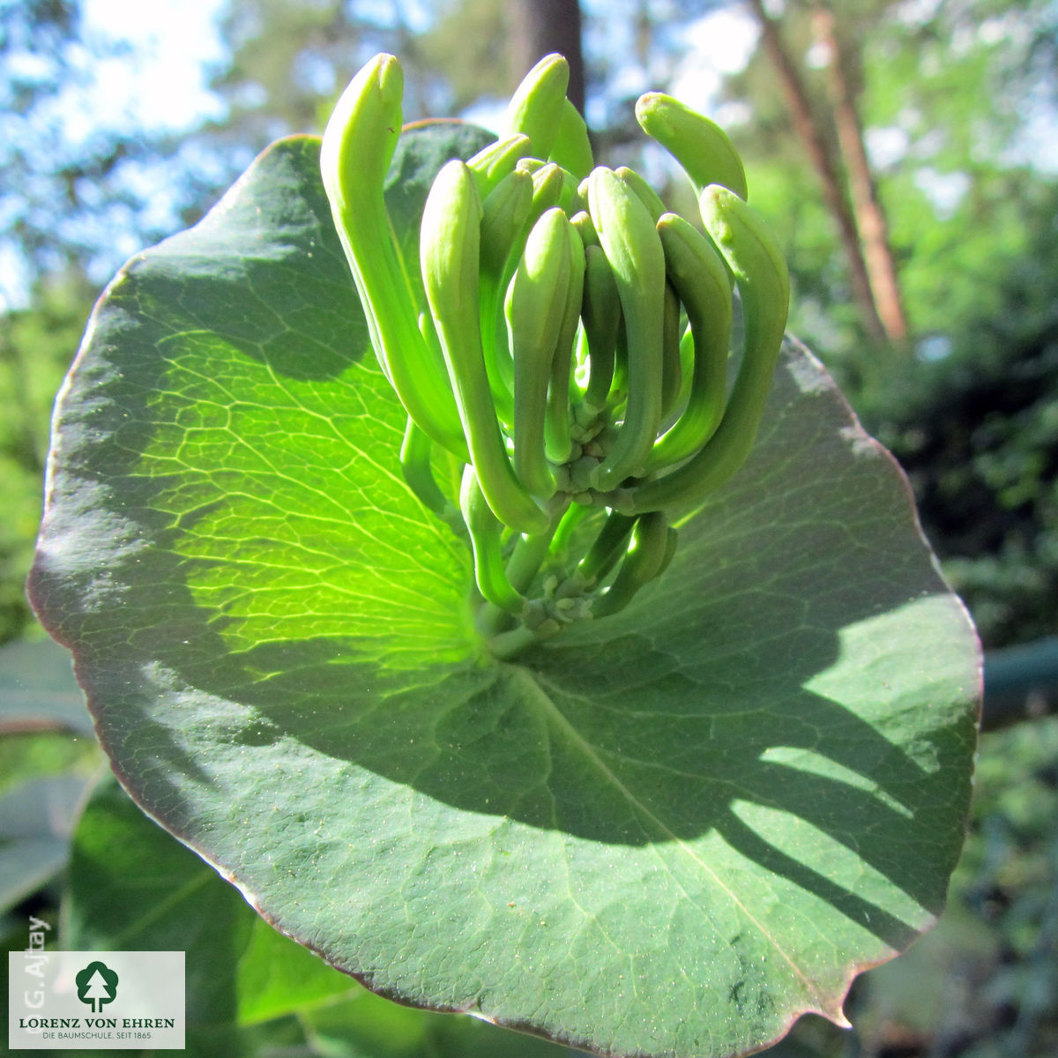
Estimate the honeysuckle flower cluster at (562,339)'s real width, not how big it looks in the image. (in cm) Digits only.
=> 3.8
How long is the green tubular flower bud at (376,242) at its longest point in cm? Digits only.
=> 2.8
